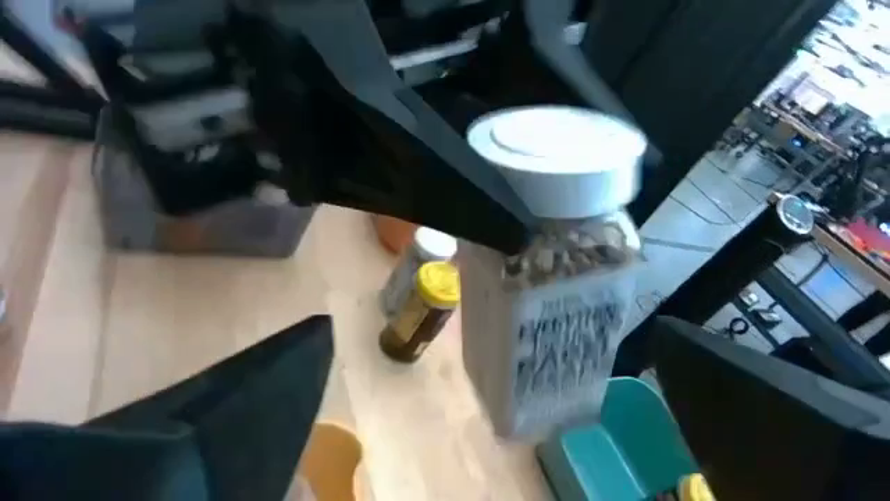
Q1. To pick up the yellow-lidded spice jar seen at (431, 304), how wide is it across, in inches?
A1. 1.7 in

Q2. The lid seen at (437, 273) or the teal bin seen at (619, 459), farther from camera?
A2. the teal bin

